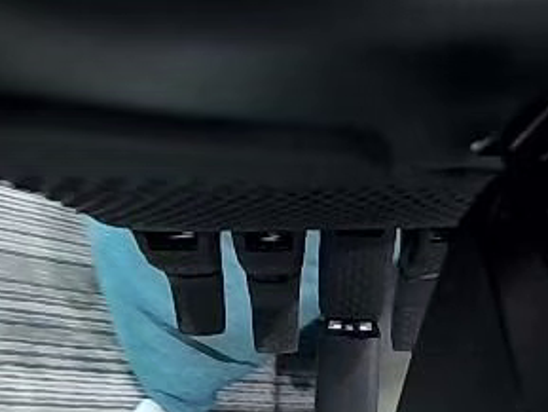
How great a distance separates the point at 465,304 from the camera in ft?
0.244

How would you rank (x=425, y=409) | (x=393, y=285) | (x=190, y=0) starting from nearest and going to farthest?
(x=190, y=0)
(x=425, y=409)
(x=393, y=285)

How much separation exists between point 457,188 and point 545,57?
2.6 centimetres

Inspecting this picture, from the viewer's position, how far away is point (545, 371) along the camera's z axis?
6.2cm

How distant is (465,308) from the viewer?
0.244 ft

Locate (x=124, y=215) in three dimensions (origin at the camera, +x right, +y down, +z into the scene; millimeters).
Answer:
(-24, 2, 94)

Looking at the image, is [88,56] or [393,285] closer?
[88,56]

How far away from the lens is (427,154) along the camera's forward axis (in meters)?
0.069

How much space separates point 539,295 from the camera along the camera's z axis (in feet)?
0.209

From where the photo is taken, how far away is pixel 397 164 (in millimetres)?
71

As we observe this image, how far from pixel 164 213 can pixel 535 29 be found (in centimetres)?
5.9

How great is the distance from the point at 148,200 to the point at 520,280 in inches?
2.07

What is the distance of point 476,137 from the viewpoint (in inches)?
2.60

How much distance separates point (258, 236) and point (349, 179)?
4.3 cm

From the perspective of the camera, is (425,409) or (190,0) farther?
(425,409)

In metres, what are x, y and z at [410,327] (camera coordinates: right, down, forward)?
(0.032, 0.029, 0.132)

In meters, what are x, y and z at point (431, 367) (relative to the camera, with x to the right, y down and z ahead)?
(0.023, 0.024, 0.081)

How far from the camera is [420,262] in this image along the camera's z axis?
4.90 inches

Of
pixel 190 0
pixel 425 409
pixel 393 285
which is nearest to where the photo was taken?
pixel 190 0

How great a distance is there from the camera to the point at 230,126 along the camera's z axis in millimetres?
64

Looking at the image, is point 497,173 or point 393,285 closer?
point 497,173

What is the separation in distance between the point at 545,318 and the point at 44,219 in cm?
41.4

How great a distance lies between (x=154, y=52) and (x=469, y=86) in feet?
0.102
